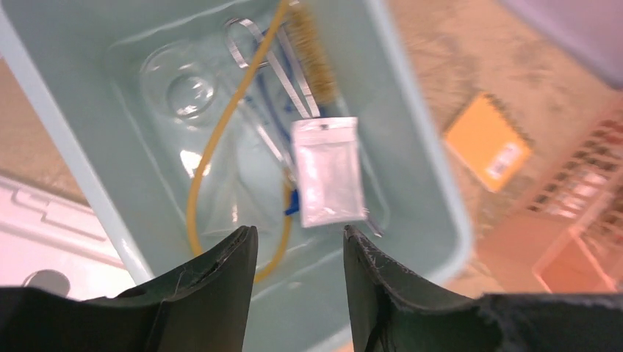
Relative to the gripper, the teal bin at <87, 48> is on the left.
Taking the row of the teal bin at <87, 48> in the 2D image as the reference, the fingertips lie below it.
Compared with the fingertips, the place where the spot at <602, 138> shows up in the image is higher.
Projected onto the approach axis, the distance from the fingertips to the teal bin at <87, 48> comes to 0.14 meters.
